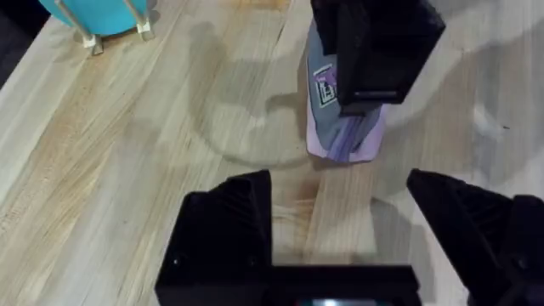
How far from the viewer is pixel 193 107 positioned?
0.35 meters

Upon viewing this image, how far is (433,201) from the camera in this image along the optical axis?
6.99 inches

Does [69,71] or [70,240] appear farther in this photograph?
[69,71]

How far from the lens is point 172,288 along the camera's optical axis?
10.9 cm

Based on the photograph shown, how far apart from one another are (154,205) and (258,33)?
0.24 m

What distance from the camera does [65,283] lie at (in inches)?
11.50

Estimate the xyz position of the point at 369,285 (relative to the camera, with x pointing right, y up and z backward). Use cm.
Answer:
(3.0, -3.9, -9.4)

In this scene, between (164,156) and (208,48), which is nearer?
(164,156)

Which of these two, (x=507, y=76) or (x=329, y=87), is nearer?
(x=329, y=87)

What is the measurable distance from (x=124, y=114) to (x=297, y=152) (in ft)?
0.67

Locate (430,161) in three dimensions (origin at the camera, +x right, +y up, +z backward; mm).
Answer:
(161, -6, -309)

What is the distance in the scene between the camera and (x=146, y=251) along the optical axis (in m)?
0.30

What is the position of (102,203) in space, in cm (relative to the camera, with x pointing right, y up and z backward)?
(-17.2, -4.9, -31.8)

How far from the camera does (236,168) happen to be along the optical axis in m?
0.32

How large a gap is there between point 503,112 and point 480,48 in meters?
0.08

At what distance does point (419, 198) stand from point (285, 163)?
153 mm

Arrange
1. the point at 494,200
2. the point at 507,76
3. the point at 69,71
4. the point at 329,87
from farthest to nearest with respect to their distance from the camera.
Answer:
1. the point at 69,71
2. the point at 507,76
3. the point at 329,87
4. the point at 494,200

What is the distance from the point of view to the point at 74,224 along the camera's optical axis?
312mm

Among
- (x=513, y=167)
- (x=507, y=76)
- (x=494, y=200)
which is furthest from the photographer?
(x=507, y=76)

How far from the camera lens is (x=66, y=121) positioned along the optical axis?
0.36 m

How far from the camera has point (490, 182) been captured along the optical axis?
0.976 ft

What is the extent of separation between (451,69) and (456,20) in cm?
7.1

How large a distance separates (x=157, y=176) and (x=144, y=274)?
0.10 m
